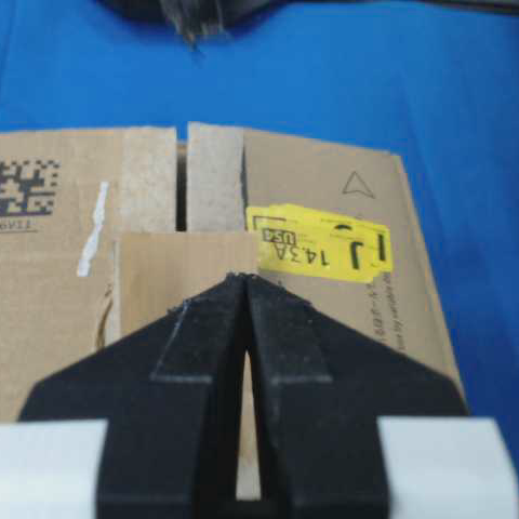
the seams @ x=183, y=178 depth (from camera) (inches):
11.6
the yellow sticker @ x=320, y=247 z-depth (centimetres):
28.7
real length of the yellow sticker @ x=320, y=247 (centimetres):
5.8
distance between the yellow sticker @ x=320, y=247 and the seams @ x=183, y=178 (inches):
2.5
